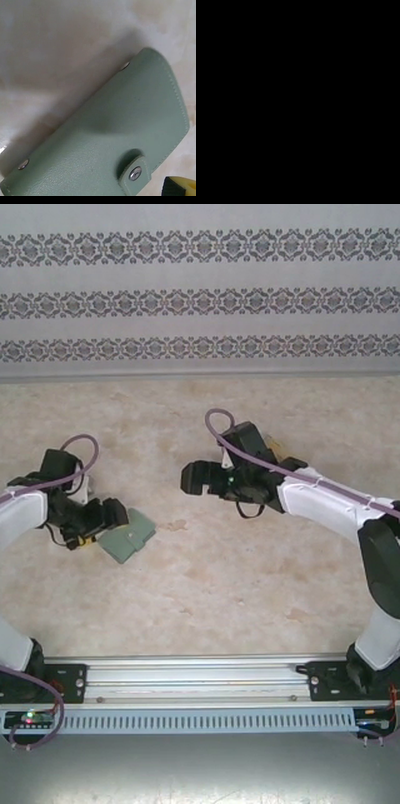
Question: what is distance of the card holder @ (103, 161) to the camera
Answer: Somewhere near 11.2 centimetres.

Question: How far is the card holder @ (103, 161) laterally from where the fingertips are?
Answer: Close to 1.2 centimetres right.

